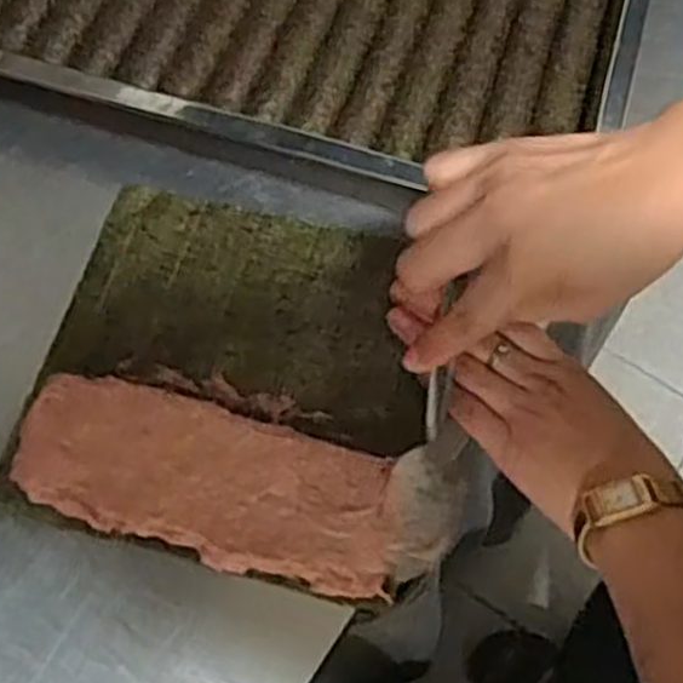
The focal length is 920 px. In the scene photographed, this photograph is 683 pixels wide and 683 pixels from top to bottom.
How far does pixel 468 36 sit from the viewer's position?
51.9 cm

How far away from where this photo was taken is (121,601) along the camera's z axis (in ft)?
1.424

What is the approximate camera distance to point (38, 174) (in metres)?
0.526

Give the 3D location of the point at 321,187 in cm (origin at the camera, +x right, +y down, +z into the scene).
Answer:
(-1.1, -8.9, 51.8)

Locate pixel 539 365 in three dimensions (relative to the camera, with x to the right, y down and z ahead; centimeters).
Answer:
(9.7, 1.0, 45.4)

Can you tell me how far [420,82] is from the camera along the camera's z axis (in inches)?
19.99

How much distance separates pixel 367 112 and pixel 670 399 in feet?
3.063

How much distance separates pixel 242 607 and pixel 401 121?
10.28 inches

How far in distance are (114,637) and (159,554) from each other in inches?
1.51

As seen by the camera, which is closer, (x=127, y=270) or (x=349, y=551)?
(x=349, y=551)

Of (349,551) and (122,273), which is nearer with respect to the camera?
(349,551)

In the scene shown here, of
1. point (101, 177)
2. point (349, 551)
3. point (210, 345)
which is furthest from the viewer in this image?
point (101, 177)

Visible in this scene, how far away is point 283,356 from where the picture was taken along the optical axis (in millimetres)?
472

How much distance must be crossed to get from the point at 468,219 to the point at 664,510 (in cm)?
15.6

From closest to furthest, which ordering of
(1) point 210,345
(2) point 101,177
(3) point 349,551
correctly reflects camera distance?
(3) point 349,551 → (1) point 210,345 → (2) point 101,177

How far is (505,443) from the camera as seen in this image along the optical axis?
1.469 feet

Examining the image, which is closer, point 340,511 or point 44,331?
point 340,511

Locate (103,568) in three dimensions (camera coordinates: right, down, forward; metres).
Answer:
(-0.109, 0.101, 0.440)

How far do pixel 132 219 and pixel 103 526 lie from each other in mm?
166

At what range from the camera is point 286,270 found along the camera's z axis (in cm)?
49.3

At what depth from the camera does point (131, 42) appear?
530mm

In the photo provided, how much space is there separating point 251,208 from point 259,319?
0.228ft

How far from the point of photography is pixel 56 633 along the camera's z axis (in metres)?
0.428
